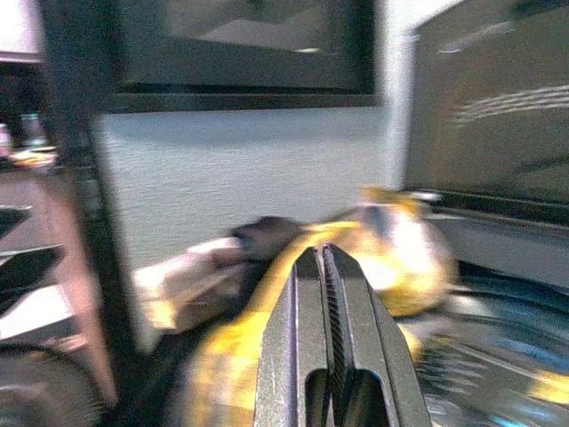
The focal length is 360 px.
Along the optical axis, what's the offset from the spot at (537, 394) to the spot at (272, 243)?

4.6 inches

